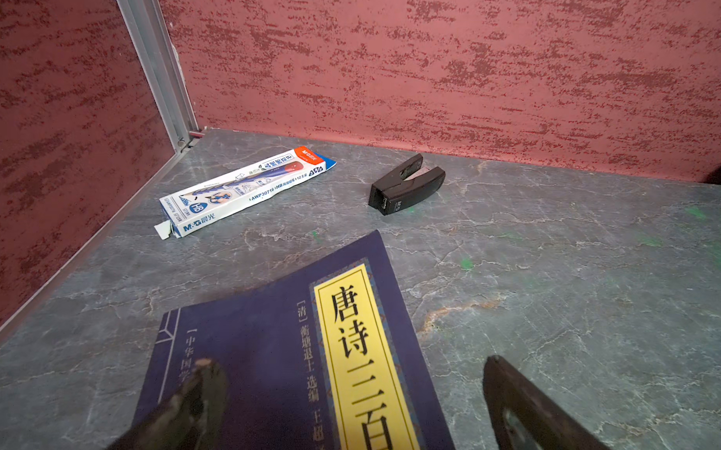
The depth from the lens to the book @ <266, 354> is 13 cm.
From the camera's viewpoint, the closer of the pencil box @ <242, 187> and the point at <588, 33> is the pencil box @ <242, 187>.
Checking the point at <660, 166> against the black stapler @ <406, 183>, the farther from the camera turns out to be the point at <660, 166>.
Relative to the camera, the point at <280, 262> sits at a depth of 25 cm.
